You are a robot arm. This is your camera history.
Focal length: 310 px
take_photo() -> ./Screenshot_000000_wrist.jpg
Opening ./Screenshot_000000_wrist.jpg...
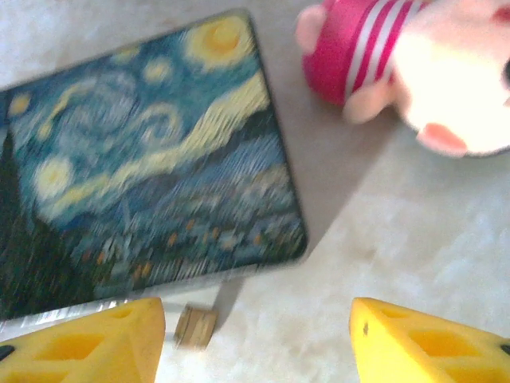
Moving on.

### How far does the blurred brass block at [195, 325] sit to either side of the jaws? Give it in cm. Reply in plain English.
That's 4.6 cm left.

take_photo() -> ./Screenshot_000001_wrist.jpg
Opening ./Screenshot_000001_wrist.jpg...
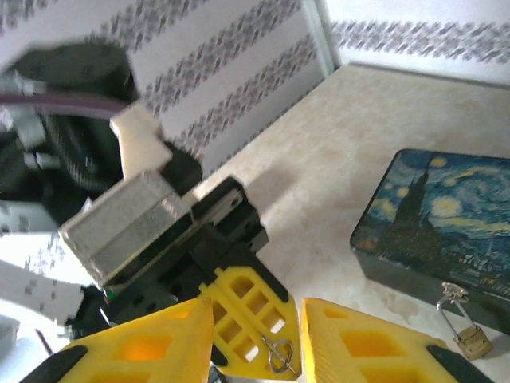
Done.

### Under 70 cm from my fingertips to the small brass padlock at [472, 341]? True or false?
true

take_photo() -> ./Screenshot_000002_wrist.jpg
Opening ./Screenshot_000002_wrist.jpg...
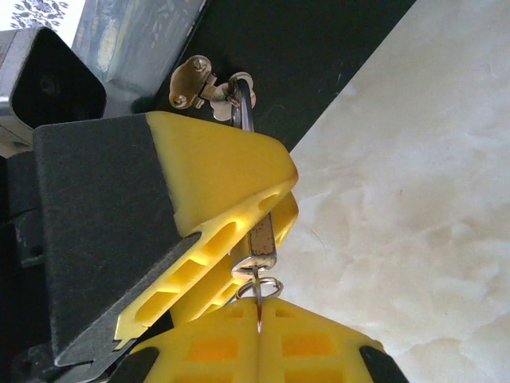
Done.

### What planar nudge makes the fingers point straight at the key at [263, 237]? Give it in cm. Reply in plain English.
The move is 0.1 cm right and 2.3 cm up.

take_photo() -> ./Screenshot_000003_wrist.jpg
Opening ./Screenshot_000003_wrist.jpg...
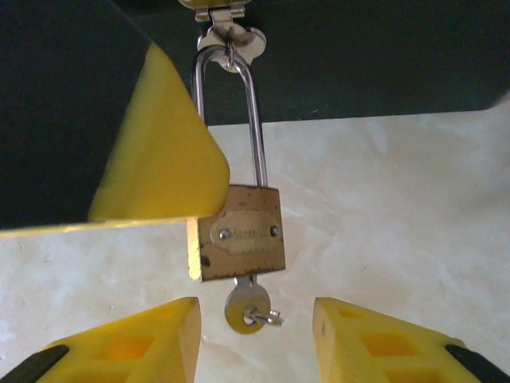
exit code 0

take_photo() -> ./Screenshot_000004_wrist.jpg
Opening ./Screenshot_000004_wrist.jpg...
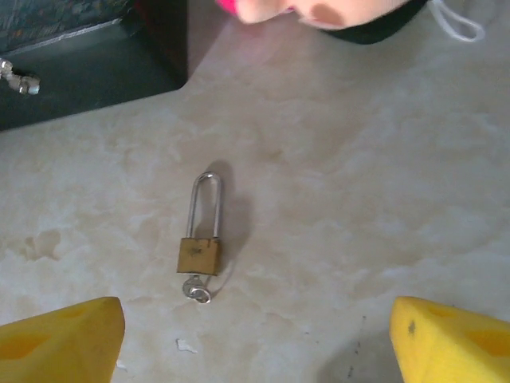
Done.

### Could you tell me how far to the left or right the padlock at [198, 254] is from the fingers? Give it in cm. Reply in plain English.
Close to 4.2 cm left.

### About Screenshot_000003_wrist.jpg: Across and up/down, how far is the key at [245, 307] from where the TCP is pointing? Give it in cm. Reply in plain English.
0.4 cm left and 0.7 cm up, then it's aligned.

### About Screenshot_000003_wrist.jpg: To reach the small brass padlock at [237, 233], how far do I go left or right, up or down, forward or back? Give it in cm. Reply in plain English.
It needs 0.6 cm left, 2.6 cm up and 0.3 cm forward.

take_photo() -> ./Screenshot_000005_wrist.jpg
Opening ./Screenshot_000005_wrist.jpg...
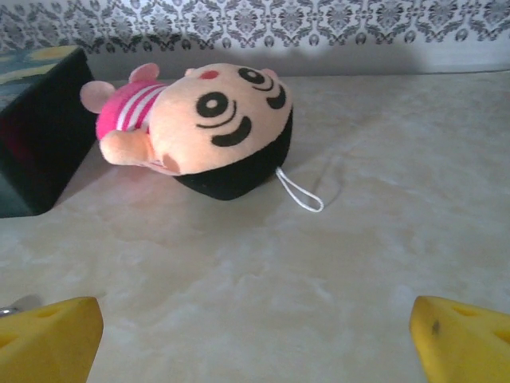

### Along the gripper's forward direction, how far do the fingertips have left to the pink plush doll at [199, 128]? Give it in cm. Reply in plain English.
Around 13.0 cm to go.

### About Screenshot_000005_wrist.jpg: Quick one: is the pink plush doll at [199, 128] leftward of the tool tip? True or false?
true

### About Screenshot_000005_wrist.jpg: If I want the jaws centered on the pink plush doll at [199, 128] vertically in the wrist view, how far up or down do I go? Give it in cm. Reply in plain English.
Nudge it 2.2 cm up.

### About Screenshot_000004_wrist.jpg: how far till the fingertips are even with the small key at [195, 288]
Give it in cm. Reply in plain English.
10.3 cm more.

